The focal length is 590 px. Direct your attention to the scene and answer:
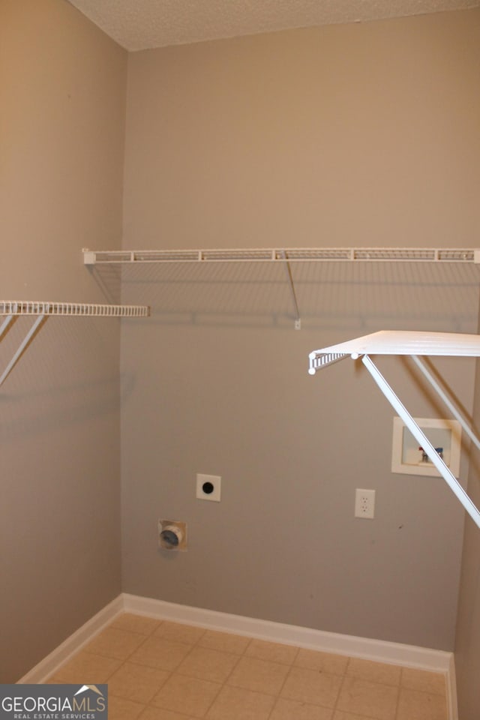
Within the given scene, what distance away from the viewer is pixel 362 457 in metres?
2.26

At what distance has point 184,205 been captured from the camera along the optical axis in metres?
2.40

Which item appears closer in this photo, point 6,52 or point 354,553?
point 6,52

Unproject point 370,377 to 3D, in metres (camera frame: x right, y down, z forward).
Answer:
(0.49, 0.07, 2.22)

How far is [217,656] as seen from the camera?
2281 millimetres

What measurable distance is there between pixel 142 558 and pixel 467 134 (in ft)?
6.90

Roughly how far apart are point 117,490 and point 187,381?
57cm

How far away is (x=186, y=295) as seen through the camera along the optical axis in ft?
7.95

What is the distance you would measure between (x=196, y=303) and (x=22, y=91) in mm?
964

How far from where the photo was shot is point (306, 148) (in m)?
2.24

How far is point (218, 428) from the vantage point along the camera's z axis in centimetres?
241

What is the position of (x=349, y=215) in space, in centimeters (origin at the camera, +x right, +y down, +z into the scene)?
(41, -54, 221)

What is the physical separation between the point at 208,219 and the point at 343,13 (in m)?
0.87

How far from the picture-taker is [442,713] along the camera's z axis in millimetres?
1971

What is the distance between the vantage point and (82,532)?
2303mm

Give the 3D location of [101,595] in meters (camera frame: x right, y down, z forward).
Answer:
(-0.57, 0.98, 2.45)

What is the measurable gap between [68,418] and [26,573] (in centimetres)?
55

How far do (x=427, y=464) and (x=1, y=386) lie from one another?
59.0 inches

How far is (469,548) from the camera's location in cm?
197

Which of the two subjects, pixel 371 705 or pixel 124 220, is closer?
pixel 371 705

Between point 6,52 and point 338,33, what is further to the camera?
point 338,33
